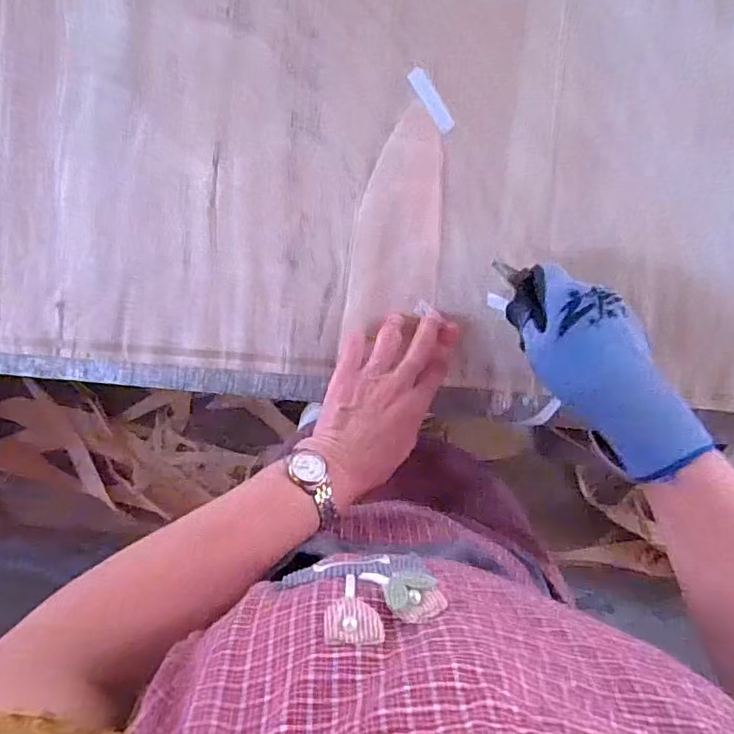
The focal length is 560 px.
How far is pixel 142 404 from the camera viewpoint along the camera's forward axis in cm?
126.1

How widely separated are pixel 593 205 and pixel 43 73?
0.473 meters

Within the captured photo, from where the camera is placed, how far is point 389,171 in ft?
1.535

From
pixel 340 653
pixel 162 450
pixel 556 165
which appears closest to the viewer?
pixel 340 653

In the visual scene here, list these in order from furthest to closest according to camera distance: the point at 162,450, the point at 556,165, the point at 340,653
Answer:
the point at 162,450
the point at 556,165
the point at 340,653

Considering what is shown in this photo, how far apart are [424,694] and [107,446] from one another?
1251mm

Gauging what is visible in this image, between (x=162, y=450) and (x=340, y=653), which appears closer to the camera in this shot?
(x=340, y=653)

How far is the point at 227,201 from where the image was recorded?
1.564 feet

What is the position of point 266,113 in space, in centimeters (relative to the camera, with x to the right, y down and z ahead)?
(-8.3, -20.9, 46.2)

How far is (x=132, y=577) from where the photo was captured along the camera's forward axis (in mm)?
333

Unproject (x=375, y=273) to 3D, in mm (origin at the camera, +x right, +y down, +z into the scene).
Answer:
(7, -80, 483)

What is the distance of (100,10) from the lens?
45.9 cm

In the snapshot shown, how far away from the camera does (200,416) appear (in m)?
1.278

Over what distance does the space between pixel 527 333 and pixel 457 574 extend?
21.0cm

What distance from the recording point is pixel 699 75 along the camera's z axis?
44.7cm

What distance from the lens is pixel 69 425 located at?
127.5 centimetres

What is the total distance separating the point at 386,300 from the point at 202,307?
16.2 centimetres

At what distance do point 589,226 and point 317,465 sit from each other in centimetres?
29.9

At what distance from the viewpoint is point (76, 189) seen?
47.7 cm

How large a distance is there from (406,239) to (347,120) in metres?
0.108

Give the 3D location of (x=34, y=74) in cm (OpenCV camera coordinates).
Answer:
(-27.9, -24.5, 47.0)

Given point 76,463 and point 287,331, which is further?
point 76,463
